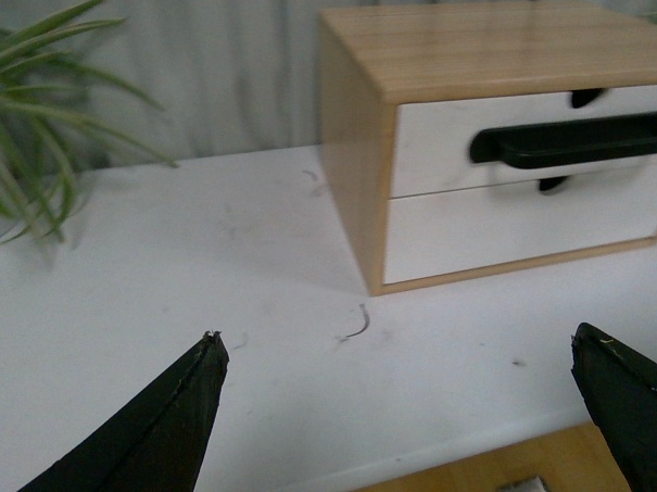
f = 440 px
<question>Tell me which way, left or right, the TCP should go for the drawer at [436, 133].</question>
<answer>right</answer>
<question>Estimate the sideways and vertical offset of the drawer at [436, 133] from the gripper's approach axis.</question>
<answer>right: 2.3 inches, down: 1.0 inches</answer>
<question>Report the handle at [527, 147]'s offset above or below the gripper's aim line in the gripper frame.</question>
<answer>down: 1.4 inches</answer>
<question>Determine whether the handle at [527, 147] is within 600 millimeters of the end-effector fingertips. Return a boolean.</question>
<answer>true</answer>
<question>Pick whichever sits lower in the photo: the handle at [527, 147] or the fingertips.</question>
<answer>the fingertips</answer>
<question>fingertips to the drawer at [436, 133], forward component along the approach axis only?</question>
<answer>roughly 9.5 inches</answer>
